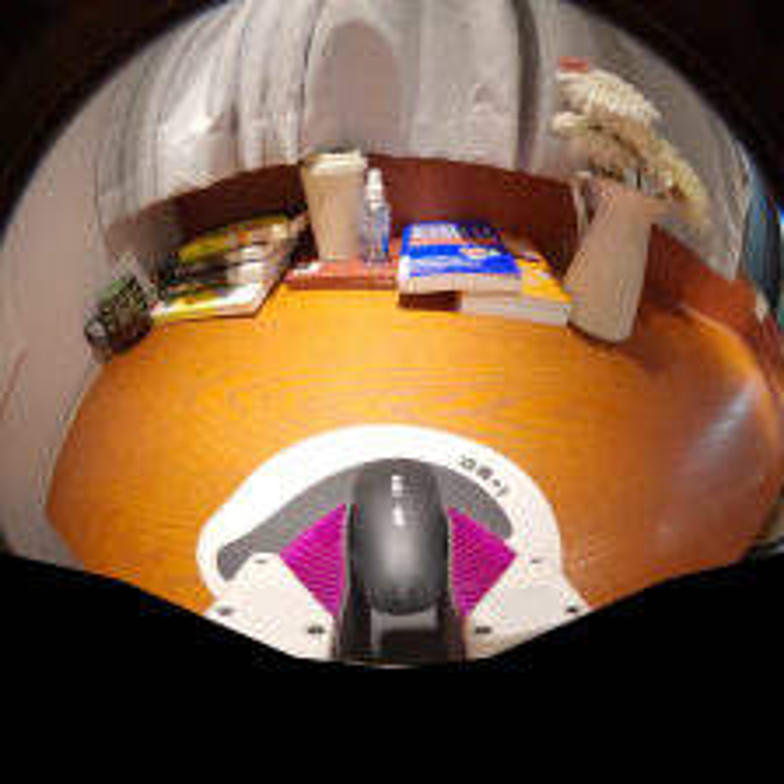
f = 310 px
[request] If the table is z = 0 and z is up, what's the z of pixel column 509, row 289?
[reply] Pixel column 509, row 289 is 0.044 metres above the table.
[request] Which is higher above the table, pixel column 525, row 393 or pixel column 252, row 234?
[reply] Of pixel column 525, row 393 and pixel column 252, row 234, pixel column 252, row 234 is higher.
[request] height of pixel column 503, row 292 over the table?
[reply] Relative to the table, the height of pixel column 503, row 292 is 0.038 metres.
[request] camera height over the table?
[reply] The camera is 0.210 metres above the table.
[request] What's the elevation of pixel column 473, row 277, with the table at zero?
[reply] Pixel column 473, row 277 is 0.054 metres above the table.
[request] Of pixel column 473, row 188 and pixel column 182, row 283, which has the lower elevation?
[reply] Of pixel column 473, row 188 and pixel column 182, row 283, pixel column 182, row 283 is lower.
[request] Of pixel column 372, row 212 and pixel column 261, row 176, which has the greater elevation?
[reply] Of pixel column 372, row 212 and pixel column 261, row 176, pixel column 261, row 176 is higher.
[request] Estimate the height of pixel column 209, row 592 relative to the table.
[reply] Pixel column 209, row 592 is 0.000 metres above the table.
